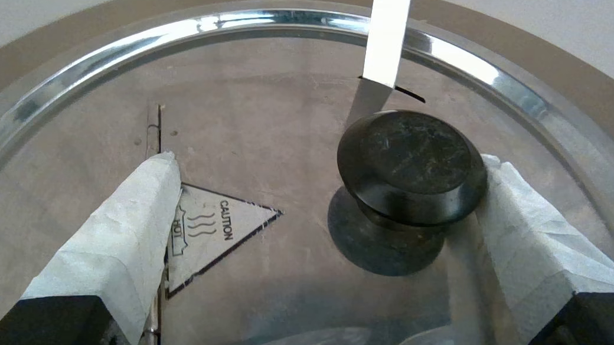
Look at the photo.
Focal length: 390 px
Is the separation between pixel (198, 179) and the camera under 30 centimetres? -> yep
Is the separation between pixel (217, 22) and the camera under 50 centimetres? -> yep
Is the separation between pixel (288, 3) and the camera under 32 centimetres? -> yep
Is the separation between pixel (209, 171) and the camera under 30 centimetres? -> yep
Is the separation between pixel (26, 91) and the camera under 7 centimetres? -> nope
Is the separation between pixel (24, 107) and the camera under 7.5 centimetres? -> nope
